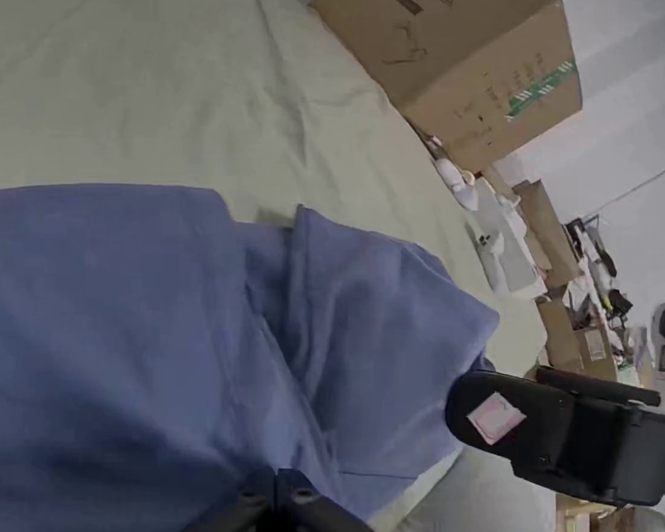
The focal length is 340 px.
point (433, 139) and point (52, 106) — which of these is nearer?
point (52, 106)

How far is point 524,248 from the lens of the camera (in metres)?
0.743

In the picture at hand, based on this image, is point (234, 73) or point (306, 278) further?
point (234, 73)

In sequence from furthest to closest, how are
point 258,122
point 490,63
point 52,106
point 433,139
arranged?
point 433,139 → point 490,63 → point 258,122 → point 52,106

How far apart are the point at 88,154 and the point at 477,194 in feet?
2.472

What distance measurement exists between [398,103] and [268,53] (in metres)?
0.463

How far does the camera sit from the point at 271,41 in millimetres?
396

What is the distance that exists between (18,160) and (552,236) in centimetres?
181.6

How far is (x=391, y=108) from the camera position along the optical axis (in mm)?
674

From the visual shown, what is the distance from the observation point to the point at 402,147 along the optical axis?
542 millimetres

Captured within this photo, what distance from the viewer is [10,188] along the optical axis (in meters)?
0.098

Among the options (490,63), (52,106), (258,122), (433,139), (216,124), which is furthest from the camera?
(433,139)

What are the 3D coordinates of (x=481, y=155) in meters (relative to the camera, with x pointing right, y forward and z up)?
(0.477, 1.019, 0.363)

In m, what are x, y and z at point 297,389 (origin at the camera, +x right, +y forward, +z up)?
(-0.015, 0.143, -0.054)

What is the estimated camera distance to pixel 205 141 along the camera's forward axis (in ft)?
0.653

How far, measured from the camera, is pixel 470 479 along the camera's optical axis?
23.0cm

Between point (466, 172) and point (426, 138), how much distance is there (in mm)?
148

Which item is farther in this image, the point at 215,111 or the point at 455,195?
the point at 455,195

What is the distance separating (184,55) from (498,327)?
0.510 m

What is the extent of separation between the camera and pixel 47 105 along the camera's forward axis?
128 millimetres

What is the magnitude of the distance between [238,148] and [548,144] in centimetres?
222.8

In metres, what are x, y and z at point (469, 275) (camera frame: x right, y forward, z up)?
(0.197, 0.472, -0.007)

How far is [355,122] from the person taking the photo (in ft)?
1.406
